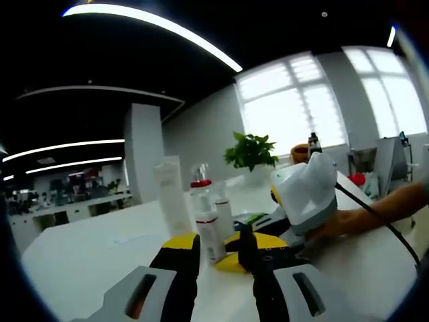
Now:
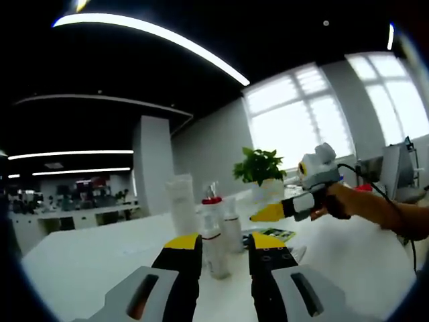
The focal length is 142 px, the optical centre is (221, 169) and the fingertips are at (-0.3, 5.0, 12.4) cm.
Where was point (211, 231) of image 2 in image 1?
[209, 213]
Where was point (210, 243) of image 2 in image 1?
[209, 228]
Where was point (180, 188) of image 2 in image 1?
[167, 171]
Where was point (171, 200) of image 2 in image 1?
[158, 183]
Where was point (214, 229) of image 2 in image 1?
[212, 211]
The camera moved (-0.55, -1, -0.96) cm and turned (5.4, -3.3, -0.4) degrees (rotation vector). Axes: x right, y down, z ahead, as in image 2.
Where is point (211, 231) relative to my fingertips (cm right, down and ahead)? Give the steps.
Match in image 1: (209, 213)
Lens distortion: small
Corrected for the turn = (209, 213) rotated by (-5.4, 3.3, 0.4) degrees = (217, 228)
Shift in x = 217 − 211 = 6 px, too small to triangulate
Depth ≈ 19.8 cm
Right of the camera ≈ -1.5 cm
Down from the camera ≈ 9.2 cm
From the fingertips = (right, down, depth) − fingertips = (-1.5, 9.2, 19.8) − (-0.3, 5.0, 12.4) = (-1.2, 4.2, 7.4) cm
Would the fingertips close on that exact spot? no
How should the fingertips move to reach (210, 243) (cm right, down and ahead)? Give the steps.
Match in image 1: (209, 228)
Lens distortion: small
Corrected for the turn = (209, 228) rotated by (-5.4, 3.3, 0.4) degrees = (216, 244)
Shift in x = 216 − 210 = 6 px, too small to triangulate
Depth ≈ 19.1 cm
Right of the camera ≈ -1.7 cm
Down from the camera ≈ 11.1 cm
From the fingertips = (right, down, depth) − fingertips = (-1.7, 11.1, 19.1) − (-0.3, 5.0, 12.4) = (-1.4, 6.1, 6.7) cm
Would the fingertips close on that exact spot? no
